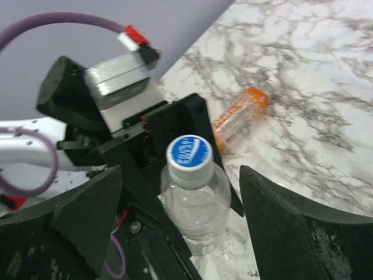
If the gripper moves 0.14 meters in the direction it points, is it still short of the orange bottle @ 238,119, or not? Yes or no?
=> yes
How far to the left or right of where the gripper is pointing is the orange bottle @ 238,119? Roughly is fine.
=> right: 0.12 meters
